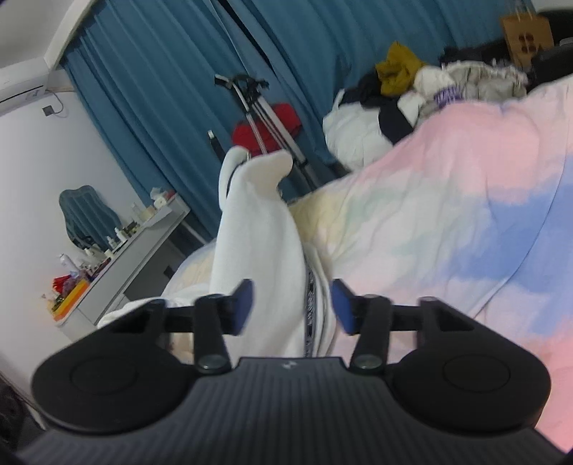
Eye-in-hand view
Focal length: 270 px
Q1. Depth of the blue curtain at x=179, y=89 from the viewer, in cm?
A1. roughly 141.2cm

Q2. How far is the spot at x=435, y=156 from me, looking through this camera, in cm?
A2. roughly 35.3cm

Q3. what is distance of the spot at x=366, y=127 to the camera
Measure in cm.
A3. roughly 90.1cm

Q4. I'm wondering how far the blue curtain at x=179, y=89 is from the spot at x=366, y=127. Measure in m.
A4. roughly 1.208m

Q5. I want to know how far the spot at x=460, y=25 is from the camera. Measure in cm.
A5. roughly 84.1cm

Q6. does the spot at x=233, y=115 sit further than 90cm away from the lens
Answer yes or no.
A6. yes

